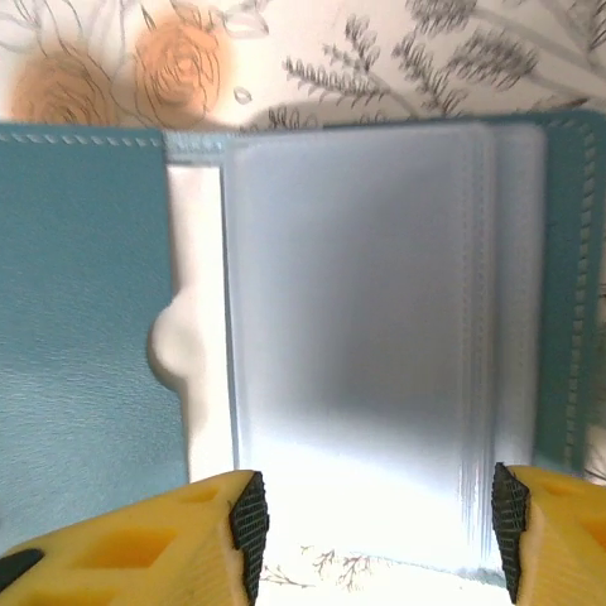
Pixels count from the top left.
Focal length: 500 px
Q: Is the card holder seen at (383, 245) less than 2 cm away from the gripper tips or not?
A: Nope.
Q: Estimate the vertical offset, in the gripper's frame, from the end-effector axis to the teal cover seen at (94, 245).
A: Up by 36 mm.
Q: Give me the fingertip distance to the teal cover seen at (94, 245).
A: 85 mm.
